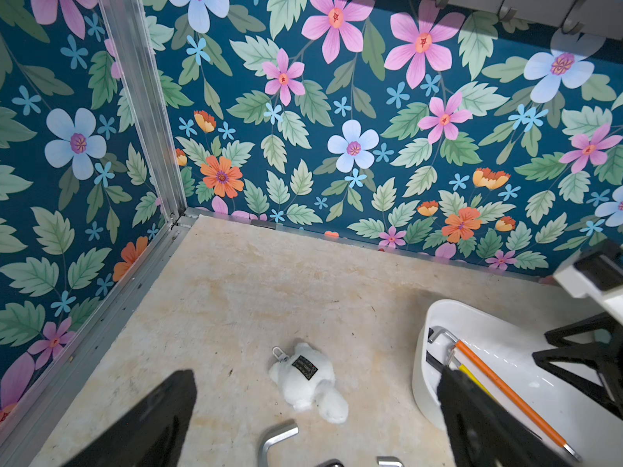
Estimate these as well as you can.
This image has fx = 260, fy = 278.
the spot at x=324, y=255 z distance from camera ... 525 mm
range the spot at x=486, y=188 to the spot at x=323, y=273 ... 334 mm
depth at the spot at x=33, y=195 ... 326 mm
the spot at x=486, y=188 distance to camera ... 464 mm
